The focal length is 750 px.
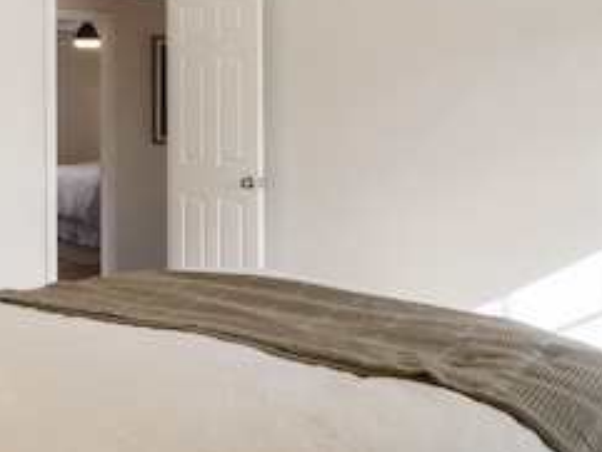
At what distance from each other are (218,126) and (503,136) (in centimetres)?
167

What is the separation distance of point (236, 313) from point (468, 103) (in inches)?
67.7

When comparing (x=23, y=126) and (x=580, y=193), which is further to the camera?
(x=23, y=126)

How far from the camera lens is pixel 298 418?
1.20 m

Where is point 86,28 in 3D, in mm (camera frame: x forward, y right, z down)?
(7390, -2211, -2031)

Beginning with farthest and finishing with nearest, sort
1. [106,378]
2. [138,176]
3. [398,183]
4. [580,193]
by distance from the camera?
[138,176]
[398,183]
[580,193]
[106,378]

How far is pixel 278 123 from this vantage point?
4.04 m

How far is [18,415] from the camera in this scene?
1193 mm

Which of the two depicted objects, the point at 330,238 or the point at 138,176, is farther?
the point at 138,176

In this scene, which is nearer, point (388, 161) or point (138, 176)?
point (388, 161)

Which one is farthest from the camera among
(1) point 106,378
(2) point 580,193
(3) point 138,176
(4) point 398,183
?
(3) point 138,176

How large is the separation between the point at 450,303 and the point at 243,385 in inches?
82.4

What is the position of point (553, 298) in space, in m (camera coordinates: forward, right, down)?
(2.96, 0.95, 0.26)

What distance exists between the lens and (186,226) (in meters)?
4.40

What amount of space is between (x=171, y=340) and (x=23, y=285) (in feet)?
8.68

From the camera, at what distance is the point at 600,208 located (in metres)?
2.77

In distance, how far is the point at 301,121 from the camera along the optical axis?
12.9 feet

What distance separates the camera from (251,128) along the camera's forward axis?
3.92m

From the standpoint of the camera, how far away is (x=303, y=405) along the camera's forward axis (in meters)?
1.25

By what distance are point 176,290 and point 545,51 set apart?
172 cm

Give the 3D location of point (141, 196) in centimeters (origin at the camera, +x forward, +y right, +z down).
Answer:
(578, -125, -25)

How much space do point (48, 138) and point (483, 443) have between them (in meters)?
3.32

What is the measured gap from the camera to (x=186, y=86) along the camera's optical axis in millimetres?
4291
